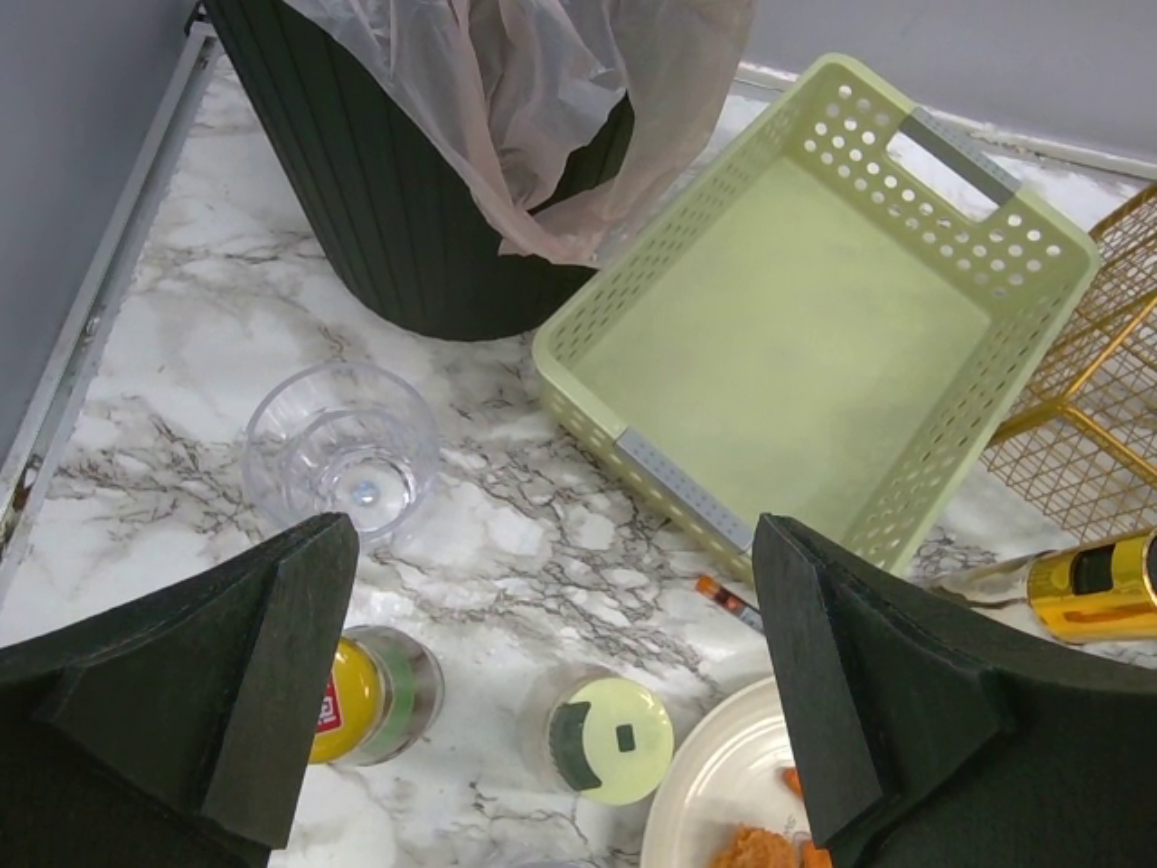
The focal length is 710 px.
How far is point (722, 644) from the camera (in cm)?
39.7
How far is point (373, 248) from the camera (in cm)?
34.2
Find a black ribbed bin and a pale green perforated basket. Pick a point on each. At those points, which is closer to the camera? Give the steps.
Black ribbed bin: at (407, 239), depth ≈ 32.0 cm
Pale green perforated basket: at (814, 342), depth ≈ 46.5 cm
Depths: 32.0 < 46.5
Answer: black ribbed bin
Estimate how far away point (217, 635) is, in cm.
9.2
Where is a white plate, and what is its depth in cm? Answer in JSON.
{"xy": [720, 785], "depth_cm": 36.7}
